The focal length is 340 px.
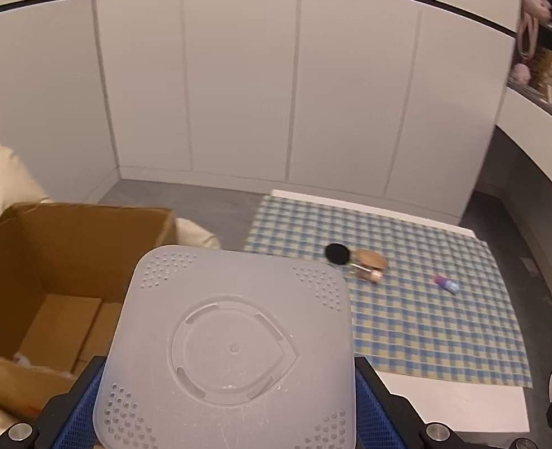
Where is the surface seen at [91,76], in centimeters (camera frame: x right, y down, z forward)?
(-79.9, -70.7, 129.1)

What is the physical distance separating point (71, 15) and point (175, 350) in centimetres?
153.4

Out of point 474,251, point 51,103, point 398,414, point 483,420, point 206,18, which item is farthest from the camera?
point 206,18

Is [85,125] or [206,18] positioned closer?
[206,18]

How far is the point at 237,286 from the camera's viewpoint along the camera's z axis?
114mm

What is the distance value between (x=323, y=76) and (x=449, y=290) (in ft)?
3.286

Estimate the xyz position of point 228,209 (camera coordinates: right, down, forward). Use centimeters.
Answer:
(-21.2, -7.0, 154.5)

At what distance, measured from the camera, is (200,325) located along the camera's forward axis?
0.102 metres

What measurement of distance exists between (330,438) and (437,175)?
158.7 centimetres

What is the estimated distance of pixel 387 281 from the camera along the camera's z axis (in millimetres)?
624

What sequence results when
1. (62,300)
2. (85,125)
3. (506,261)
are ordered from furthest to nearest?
(506,261), (85,125), (62,300)

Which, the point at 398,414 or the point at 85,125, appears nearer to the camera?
the point at 398,414

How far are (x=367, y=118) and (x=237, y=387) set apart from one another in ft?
4.696

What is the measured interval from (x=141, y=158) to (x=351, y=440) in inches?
68.88

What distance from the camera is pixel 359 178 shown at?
154.5 cm

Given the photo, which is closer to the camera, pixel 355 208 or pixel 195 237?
pixel 195 237

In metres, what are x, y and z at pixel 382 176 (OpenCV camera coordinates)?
(0.490, -0.226, 1.519)

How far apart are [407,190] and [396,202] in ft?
0.287

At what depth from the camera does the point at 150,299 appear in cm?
10.6

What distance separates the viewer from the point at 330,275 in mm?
123

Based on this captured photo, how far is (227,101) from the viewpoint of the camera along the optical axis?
55.69 inches

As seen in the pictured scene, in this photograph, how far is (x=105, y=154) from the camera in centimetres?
154.5

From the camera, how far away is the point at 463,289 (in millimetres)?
626
